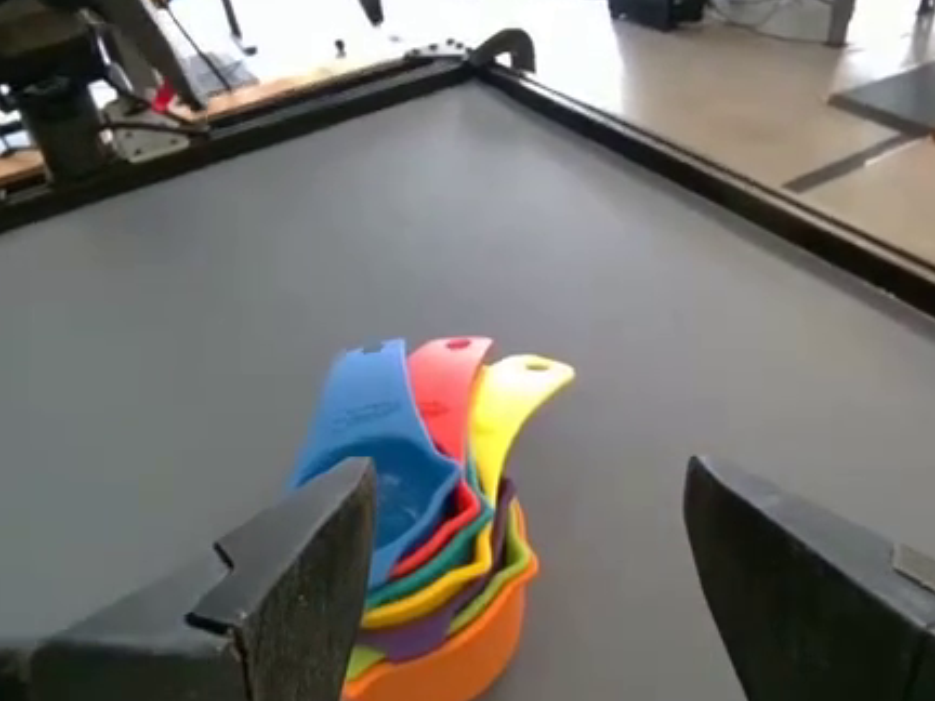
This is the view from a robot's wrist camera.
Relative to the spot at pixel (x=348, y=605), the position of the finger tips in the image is higher.
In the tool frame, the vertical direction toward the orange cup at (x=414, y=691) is down.
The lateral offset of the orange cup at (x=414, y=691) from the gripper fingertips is 3.0 centimetres left.
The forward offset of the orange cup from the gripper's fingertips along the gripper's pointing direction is 6.1 centimetres.
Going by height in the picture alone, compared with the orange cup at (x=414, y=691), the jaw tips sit higher.
